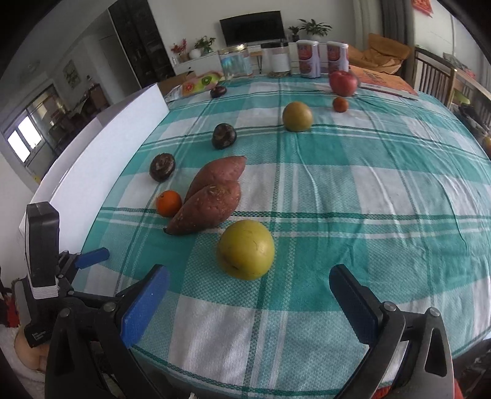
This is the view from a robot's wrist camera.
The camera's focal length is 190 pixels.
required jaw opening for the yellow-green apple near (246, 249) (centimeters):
5
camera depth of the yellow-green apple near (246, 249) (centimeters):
13
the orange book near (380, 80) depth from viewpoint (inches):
13
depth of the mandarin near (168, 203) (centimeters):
21
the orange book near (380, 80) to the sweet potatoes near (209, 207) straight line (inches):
23
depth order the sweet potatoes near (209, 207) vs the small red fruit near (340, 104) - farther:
small red fruit
